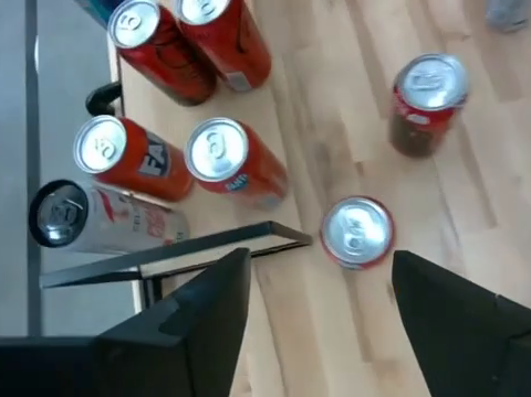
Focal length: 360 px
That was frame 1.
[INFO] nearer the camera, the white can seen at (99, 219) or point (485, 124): the white can seen at (99, 219)
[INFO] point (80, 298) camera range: 150.2 centimetres
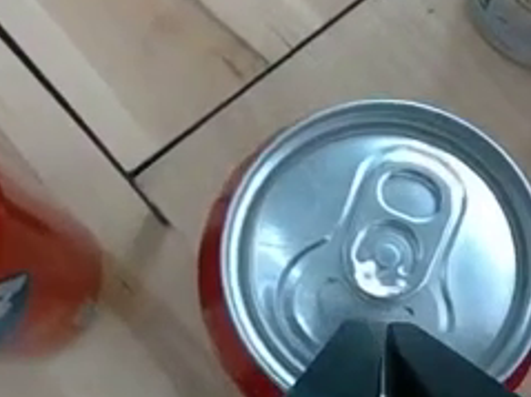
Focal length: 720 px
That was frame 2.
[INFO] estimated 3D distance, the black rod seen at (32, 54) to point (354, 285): 23.8 centimetres
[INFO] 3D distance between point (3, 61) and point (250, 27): 10.4 centimetres
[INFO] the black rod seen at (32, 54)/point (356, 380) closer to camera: point (356, 380)
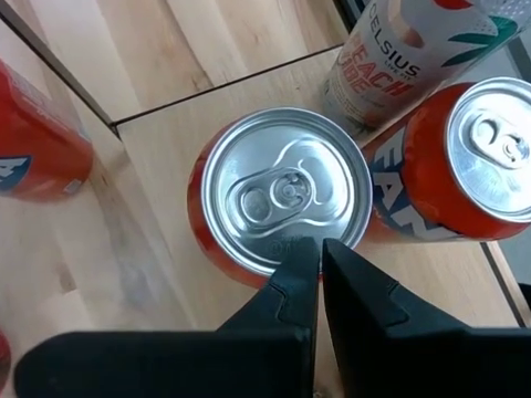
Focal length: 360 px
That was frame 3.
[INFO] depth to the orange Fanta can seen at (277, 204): 11.2 centimetres
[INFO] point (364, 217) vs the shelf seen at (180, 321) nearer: point (364, 217)
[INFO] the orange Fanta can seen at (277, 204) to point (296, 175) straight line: 1.2 centimetres
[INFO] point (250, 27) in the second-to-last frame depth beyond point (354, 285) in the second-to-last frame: 19.5 centimetres
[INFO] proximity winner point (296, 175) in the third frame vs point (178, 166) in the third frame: point (296, 175) in the third frame
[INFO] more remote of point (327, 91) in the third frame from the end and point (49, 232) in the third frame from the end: point (327, 91) in the third frame from the end
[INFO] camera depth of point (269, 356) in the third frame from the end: 41.0 centimetres
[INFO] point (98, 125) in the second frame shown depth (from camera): 30.4 centimetres
